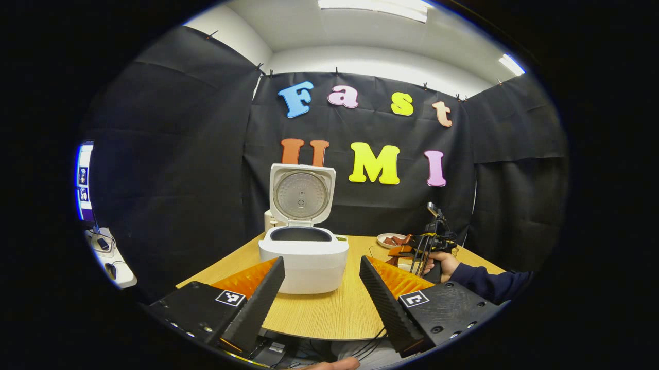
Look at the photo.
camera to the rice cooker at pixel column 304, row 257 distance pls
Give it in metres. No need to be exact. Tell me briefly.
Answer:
0.32 m, roughly.
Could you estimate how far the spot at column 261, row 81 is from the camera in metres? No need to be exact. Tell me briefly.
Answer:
Roughly 0.99 m from the viewpoint.
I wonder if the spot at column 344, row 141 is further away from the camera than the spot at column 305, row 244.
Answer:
yep
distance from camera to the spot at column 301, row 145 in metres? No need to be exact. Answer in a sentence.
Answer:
It's 1.02 m away.
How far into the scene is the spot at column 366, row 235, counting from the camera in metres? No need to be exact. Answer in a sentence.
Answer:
The spot at column 366, row 235 sits about 0.99 m away.
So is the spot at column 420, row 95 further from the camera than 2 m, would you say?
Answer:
nope
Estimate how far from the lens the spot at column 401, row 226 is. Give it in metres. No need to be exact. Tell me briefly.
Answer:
0.98 m, roughly.
